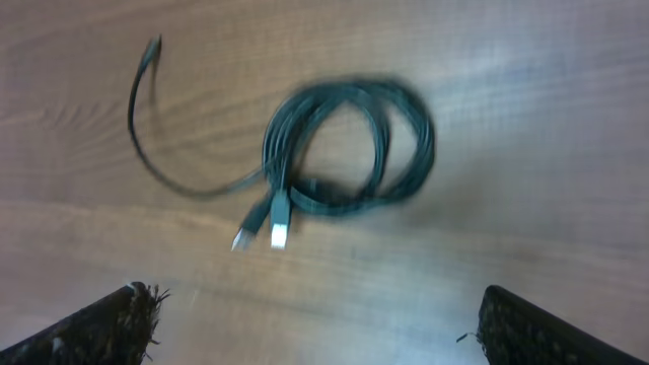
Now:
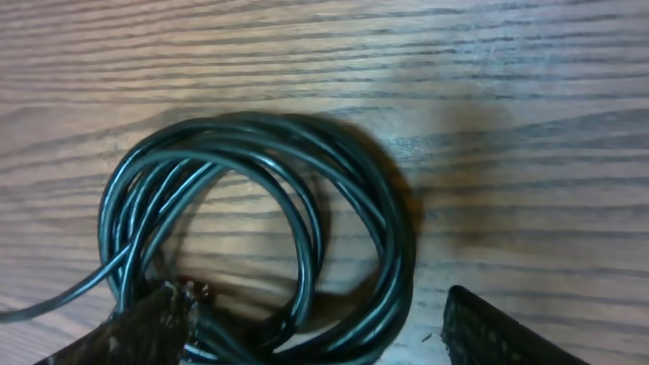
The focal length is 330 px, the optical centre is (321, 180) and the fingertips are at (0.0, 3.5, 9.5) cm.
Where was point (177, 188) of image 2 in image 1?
[309, 117]
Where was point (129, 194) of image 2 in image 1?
[283, 122]
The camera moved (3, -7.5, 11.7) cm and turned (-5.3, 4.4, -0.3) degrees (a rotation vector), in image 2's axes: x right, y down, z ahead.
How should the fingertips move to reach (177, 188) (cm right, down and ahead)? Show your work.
Same point in image 1: (309, 117)
Lens distortion: small
With the camera's turn undone = (309, 117) rotated by (5.3, -4.4, 0.3) degrees = (283, 84)
Disparity in x = 283 - 177 = 106 px
Pixels from centre = 283 - 321 = -38 px
Depth = (focal length * move right - pixels from centre * move ahead) / disparity = (330 * 3 - (-38) * 11.7) / 106 = (990 - (-444.6)) / 106 = 1434.6 / 106 = 13.5 cm
Right of the camera = (x - centre x) * depth / focal length = (177 - 321) * 13.5 / 330 = -5.9 cm
Down from the camera = (y - centre y) * depth / focal length = (188 - 180) * 13.5 / 330 = 0.3 cm
From the fingertips = (right, down, depth) - fingertips = (-5.9, 0.3, 13.5) - (0.0, 3.5, 9.5) = (-5.9, -3.2, 4.0) cm
Between the fingers? no
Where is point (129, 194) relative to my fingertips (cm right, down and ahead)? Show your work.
Same point in image 1: (283, 122)
Lens distortion: small
With the camera's turn undone = (283, 122) rotated by (5.3, -4.4, 0.3) degrees = (256, 89)
Disparity in x = 256 - 129 = 127 px
Pixels from centre = 256 - 321 = -65 px
Depth = (focal length * move right - pixels from centre * move ahead) / disparity = (330 * 3 - (-65) * 11.7) / 127 = (990 - (-760.5)) / 127 = 1750.5 / 127 = 13.8 cm
Right of the camera = (x - centre x) * depth / focal length = (129 - 321) * 13.8 / 330 = -8.0 cm
Down from the camera = (y - centre y) * depth / focal length = (194 - 180) * 13.8 / 330 = 0.6 cm
From the fingertips = (right, down, depth) - fingertips = (-8.0, 0.6, 13.8) - (0.0, 3.5, 9.5) = (-8.0, -2.9, 4.3) cm
Between the fingers? no
